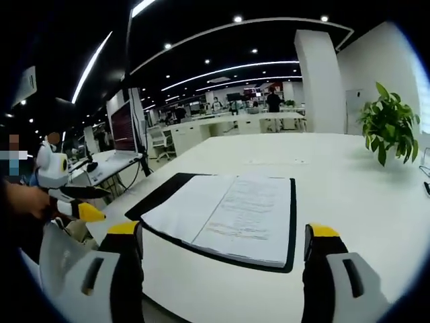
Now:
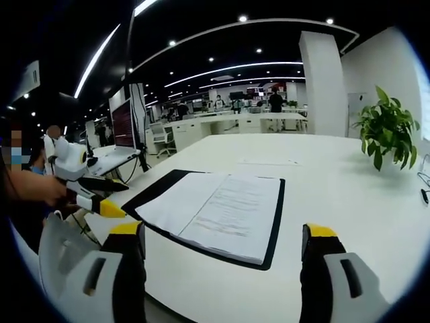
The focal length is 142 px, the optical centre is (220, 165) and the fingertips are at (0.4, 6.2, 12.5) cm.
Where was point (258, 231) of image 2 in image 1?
[276, 234]
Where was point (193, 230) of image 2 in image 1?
[208, 236]
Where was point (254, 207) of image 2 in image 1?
[269, 209]
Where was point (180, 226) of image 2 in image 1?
[192, 233]
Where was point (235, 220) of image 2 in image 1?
[251, 223]
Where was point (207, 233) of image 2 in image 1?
[223, 238]
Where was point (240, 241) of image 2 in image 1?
[260, 245]
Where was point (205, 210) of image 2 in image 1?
[218, 215]
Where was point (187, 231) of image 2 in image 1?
[201, 238]
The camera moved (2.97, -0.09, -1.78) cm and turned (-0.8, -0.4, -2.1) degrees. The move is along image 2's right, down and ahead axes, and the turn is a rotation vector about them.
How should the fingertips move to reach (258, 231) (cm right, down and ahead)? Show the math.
Match in image 1: (276, 234)
Lens distortion: too large to triangulate
Depth: about 25.9 cm
Right of the camera: about 7.7 cm
Down from the camera: about 13.5 cm
Offset = (right, down, depth) - fingertips = (7.7, 13.5, 25.9) - (0.4, 6.2, 12.5) = (7.3, 7.3, 13.4) cm
Between the fingers? no
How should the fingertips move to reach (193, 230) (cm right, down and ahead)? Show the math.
Match in image 1: (208, 236)
Lens distortion: small
With the camera's turn undone = (208, 236) rotated by (0.8, 0.4, 2.1) degrees = (207, 233)
Shift in x = 207 - 193 = 14 px
Pixels from centre = 207 - 220 = -13 px
Depth = (focal length * move right - pixels from centre * move ahead) / shift = (142 * 2.97 - (-13) * (-1.78)) / 14 = (421.74 - 23.14) / 14 = 398.6 / 14 = 28.5 cm
Right of the camera: about -5.9 cm
Down from the camera: about 14.3 cm
Offset = (right, down, depth) - fingertips = (-5.9, 14.3, 28.5) - (0.4, 6.2, 12.5) = (-6.3, 8.1, 16.0) cm
Between the fingers? no
